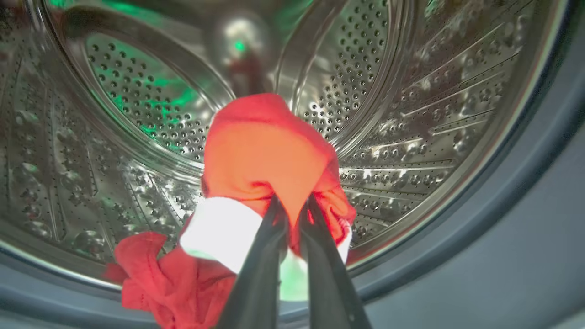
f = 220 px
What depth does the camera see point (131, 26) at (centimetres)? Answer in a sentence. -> From where the picture was taken, point (131, 26) is about 28.5 centimetres away.
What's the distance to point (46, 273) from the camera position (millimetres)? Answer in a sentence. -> In camera coordinates, point (46, 273) has a depth of 138 millimetres.
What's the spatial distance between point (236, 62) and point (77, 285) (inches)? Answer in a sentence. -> Going straight from point (236, 62) to point (77, 285) covers 12.3 inches.
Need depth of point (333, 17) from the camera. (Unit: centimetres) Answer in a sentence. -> Relative to the camera, point (333, 17) sits at a depth of 29.6 centimetres.
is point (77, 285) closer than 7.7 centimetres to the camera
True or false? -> False
